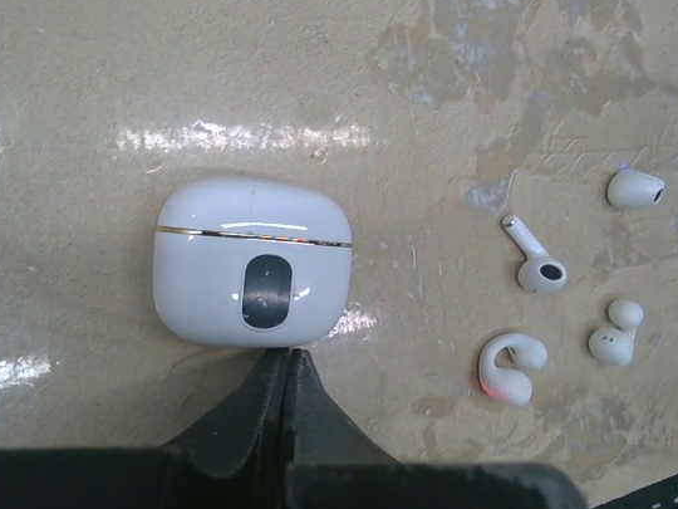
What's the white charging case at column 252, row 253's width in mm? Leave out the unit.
51
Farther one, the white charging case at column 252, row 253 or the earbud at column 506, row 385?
earbud
